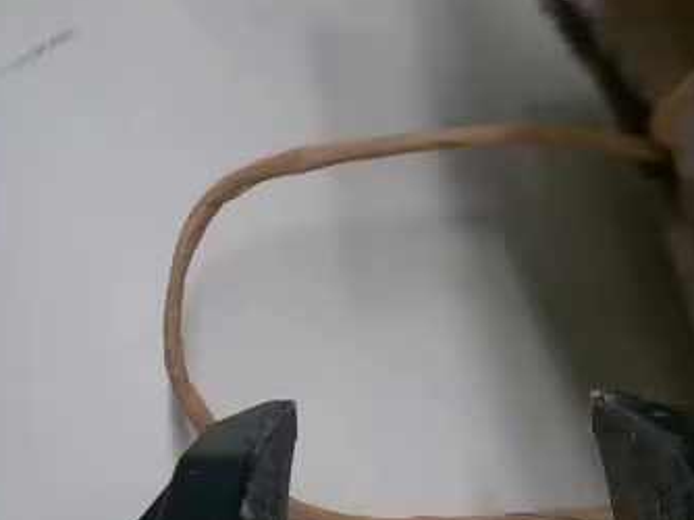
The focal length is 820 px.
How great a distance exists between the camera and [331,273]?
0.155m

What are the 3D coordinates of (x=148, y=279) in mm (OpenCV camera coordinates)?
(-34, 4, 142)

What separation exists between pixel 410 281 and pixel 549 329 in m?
0.030

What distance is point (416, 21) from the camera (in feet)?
0.677

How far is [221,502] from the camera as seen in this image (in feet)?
0.236

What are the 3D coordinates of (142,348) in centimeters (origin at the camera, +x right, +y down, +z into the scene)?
(-3.4, 1.5, 13.5)

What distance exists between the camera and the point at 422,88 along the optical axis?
19.3cm

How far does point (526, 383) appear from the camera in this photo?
0.154 m

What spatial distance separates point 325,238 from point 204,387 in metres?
0.040

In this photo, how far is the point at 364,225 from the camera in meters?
0.164

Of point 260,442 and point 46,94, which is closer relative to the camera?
point 260,442

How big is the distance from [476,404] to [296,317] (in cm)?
3.7

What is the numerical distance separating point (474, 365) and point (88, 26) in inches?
4.17

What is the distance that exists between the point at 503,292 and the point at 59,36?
10.4 centimetres

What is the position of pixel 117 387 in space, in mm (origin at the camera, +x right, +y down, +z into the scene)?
(-37, 21, 130)

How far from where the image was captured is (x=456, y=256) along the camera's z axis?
0.167m

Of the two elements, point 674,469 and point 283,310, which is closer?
point 674,469

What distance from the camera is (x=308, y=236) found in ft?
0.518

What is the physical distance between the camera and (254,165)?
0.159m
